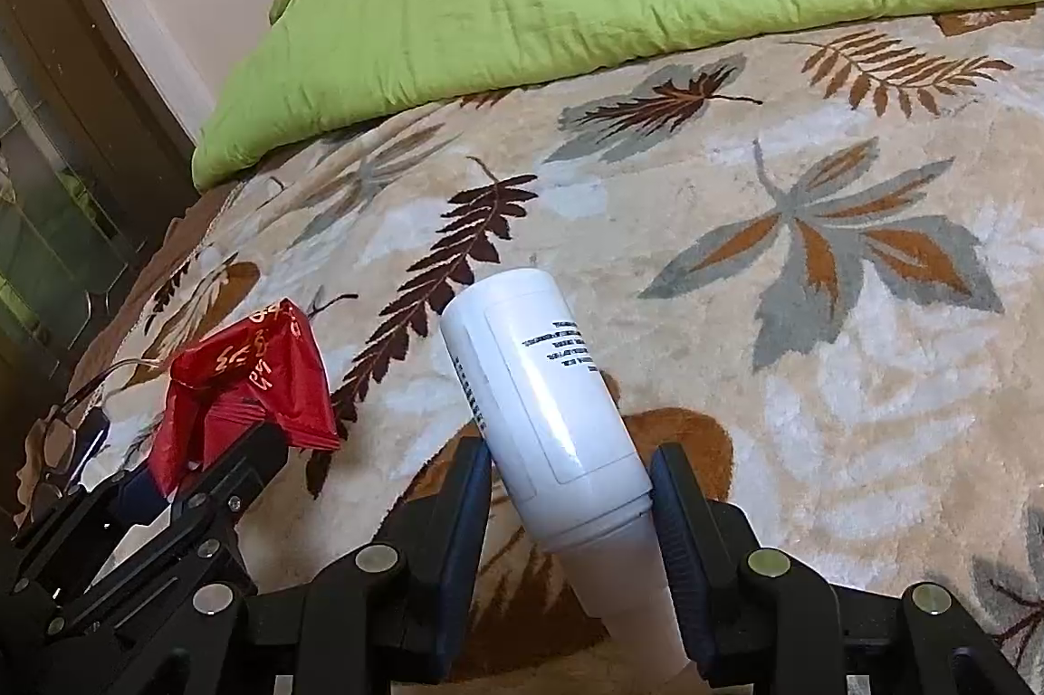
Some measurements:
Input: What's the z-distance of the wrapper near <251, 382> from the camera in centimeters? Format: JSON
Output: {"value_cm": 18}
Input: How wide do my fingers need to spread to hold the white plastic bottle near <542, 400> in centimeters? Format: JSON
Output: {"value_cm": 3}
Input: Estimate depth: the white plastic bottle near <542, 400>. Use centimeters. Format: JSON
Output: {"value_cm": 11}
